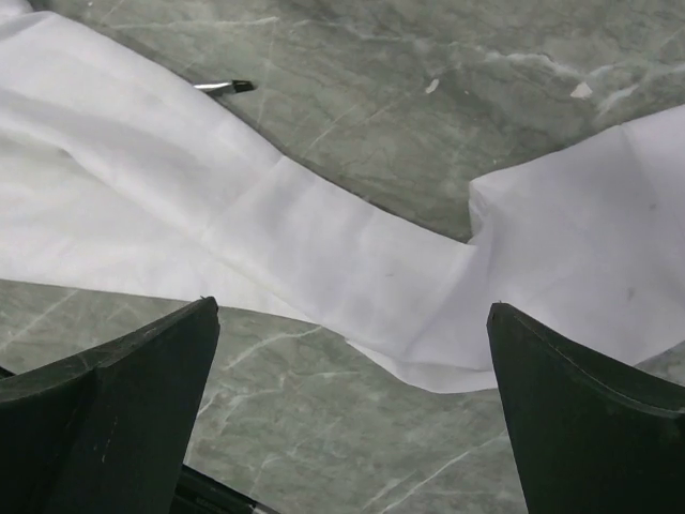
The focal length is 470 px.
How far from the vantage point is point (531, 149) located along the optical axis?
0.235m

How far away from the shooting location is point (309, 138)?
24.3 centimetres

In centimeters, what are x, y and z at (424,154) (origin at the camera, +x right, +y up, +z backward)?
(4.3, 5.3, -24.0)

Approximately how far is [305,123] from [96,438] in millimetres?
187

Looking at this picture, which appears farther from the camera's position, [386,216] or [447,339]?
[447,339]

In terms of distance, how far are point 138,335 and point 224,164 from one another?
13.6 cm

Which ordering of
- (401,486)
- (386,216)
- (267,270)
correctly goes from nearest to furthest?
1. (267,270)
2. (386,216)
3. (401,486)

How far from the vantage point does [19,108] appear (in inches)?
8.93

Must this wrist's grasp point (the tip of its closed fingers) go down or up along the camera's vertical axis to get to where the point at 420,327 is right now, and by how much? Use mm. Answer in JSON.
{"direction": "down", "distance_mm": 22}

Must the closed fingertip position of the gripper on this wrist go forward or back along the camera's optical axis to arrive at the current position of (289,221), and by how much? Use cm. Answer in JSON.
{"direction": "forward", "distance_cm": 7.8}

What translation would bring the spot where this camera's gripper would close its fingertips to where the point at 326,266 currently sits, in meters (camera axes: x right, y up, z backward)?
(-0.010, 0.013, -0.082)

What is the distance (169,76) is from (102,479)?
0.203 m

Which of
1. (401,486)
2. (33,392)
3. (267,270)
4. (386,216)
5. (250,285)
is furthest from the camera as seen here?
(401,486)

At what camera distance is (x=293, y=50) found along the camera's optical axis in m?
0.232

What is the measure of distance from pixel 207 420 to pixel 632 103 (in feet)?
0.995

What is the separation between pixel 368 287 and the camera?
0.244 m

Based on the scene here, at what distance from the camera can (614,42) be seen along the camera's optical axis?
21.7 cm

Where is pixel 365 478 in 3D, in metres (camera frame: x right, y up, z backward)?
(0.015, -0.144, -0.302)

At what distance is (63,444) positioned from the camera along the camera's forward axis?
0.078m

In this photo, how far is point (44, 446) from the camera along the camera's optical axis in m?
0.073

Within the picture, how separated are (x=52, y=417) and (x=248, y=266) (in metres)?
0.148

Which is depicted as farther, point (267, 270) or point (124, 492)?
point (267, 270)

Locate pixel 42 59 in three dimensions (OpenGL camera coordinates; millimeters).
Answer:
(-147, 97, -233)

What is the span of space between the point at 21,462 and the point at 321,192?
18.5 cm

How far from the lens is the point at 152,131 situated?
0.756 ft

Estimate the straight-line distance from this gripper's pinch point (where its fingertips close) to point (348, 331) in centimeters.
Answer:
8.9

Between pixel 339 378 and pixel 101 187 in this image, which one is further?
pixel 339 378
